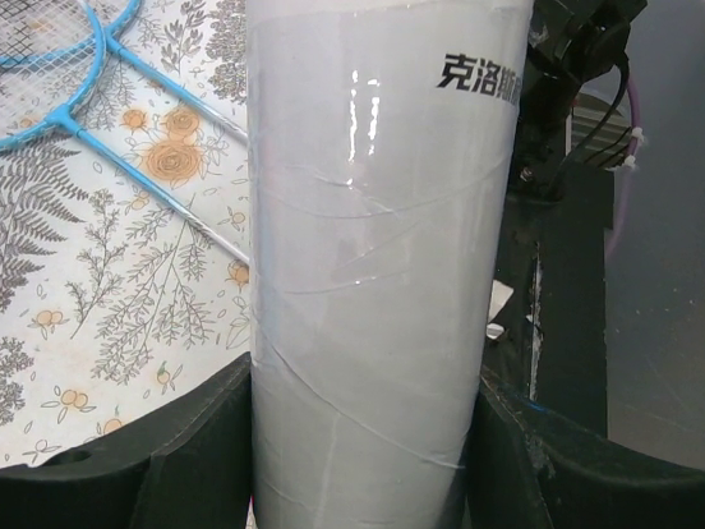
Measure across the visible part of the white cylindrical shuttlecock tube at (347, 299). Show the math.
Physical size ≈ 4.8 cm
Edge pixels: (254, 299), (488, 299)
Apparent size = 488 - 254 = 234 px
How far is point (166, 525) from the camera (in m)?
0.073
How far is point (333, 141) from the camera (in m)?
0.086
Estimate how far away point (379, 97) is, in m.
0.082
